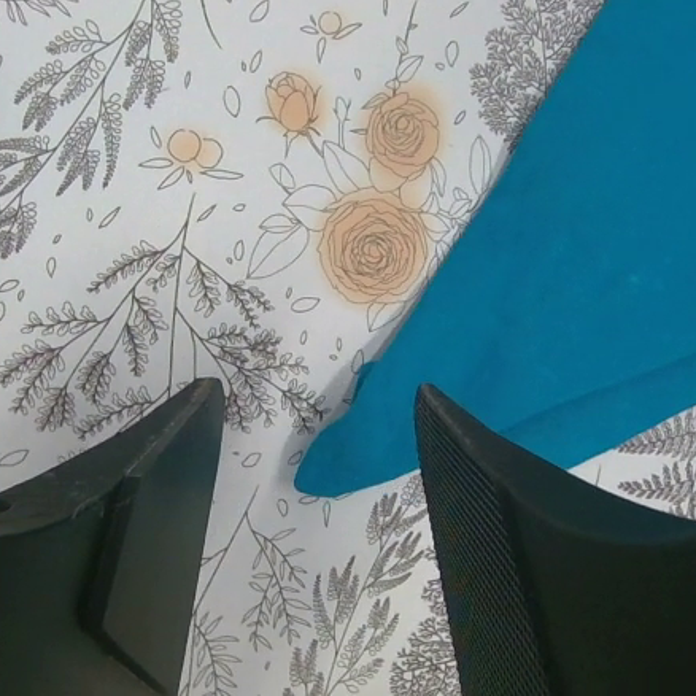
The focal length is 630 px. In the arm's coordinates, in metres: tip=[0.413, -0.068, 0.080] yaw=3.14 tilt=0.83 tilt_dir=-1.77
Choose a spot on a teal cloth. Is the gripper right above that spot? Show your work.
Teal cloth: at (647, 259)
Going straight down, the gripper lands at: (276, 360)
Offset right in the picture: about 0.136 m
Offset up in the picture: about 0.035 m
Picture right, in the arm's axes = (cos(yaw), sin(yaw)) = (cos(3.14), sin(3.14)) = (-1.000, 0.002)
Picture up, in the arm's axes = (-sin(yaw), cos(yaw)) = (-0.002, -1.000)
Move = offset right * picture right + offset up * picture up = 0.136 * (-1.000, 0.002) + 0.035 * (-0.002, -1.000) = (-0.136, -0.035) m
Goal = tip + move = (0.413, -0.068) + (-0.136, -0.035) = (0.277, -0.103) m
Length of the move = sqrt((-0.136)^2 + (-0.035)^2) = 0.140 m
Lined up (within 0.02 m)? 0.140 >= 0.02, so no
